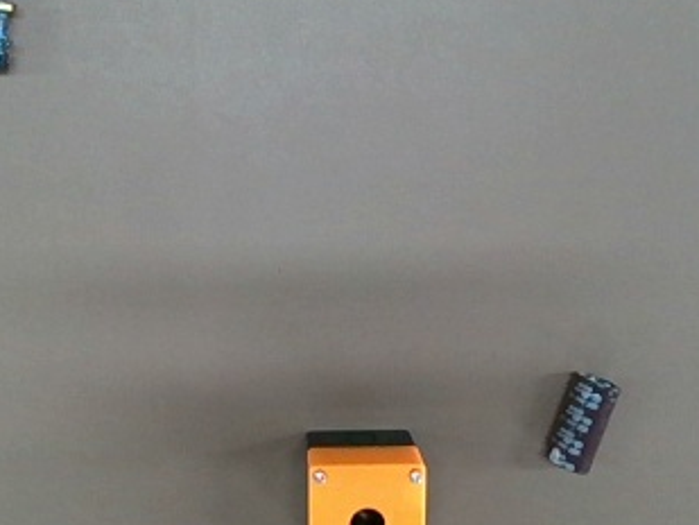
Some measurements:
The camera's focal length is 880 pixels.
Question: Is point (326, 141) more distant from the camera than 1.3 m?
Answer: No.

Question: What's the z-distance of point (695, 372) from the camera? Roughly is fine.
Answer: 0.61 m.

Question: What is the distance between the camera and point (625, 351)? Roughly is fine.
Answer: 0.60 m.

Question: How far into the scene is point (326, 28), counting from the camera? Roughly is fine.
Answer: 0.55 m.

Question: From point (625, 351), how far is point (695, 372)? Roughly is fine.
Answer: 0.05 m.

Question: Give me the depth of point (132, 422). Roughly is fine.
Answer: 0.59 m.

